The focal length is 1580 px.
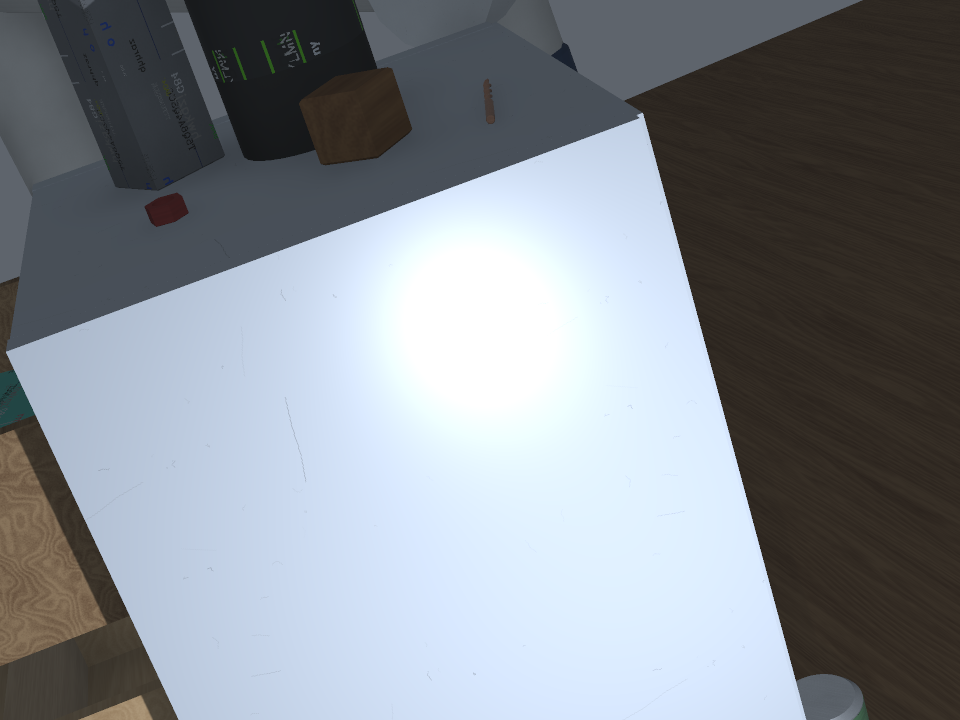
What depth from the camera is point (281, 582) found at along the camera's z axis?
0.663 meters

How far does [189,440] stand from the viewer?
63.2 centimetres

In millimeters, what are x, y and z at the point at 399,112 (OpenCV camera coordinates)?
(-36, -111, 706)

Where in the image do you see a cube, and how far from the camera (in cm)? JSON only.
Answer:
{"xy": [356, 116], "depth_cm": 68.5}

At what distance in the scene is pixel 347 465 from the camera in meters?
0.651

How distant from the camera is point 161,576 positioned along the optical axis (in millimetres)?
650

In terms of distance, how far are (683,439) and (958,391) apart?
8.805 feet

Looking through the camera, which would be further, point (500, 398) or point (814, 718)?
point (814, 718)

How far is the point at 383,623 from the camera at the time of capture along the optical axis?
68.0 cm

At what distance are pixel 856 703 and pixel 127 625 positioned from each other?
1.415ft

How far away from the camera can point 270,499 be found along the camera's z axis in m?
0.649

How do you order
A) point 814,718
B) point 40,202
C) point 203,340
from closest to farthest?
point 203,340 → point 40,202 → point 814,718

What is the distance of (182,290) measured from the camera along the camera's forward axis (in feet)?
2.002

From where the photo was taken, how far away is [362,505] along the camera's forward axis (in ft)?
2.162

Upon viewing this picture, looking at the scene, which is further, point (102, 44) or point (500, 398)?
point (102, 44)

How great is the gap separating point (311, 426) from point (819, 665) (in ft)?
6.819

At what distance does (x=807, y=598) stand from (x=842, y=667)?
0.693 ft

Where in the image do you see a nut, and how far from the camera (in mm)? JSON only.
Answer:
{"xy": [166, 209], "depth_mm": 696}

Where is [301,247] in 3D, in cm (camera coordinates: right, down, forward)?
(-7.0, -4.4, 61.5)
